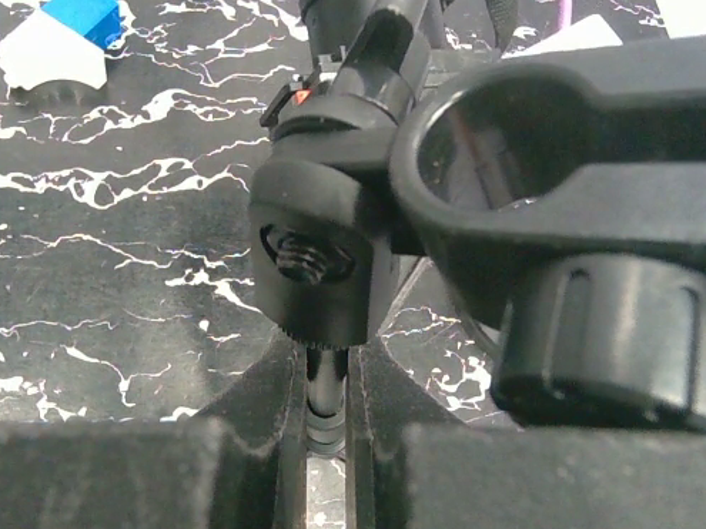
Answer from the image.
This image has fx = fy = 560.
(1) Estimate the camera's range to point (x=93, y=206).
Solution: 13.7 inches or so.
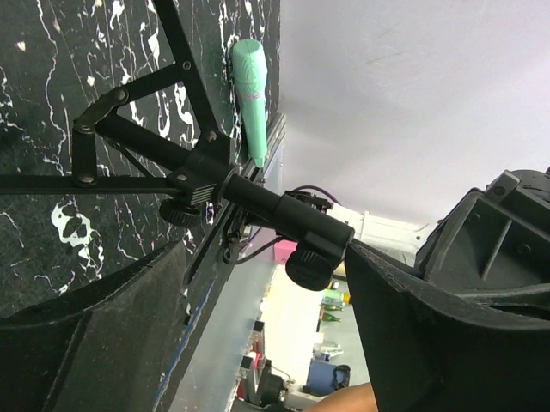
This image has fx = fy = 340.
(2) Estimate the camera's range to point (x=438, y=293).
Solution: 3.5 inches or so.
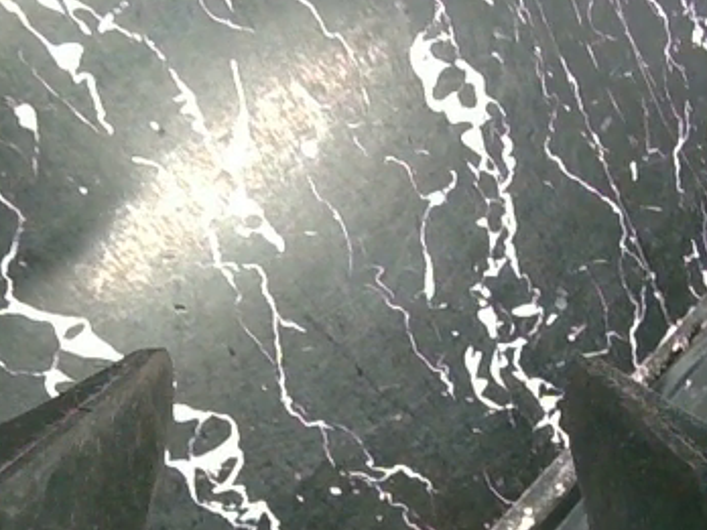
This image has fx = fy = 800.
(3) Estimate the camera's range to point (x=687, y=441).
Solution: 3.8 inches or so.
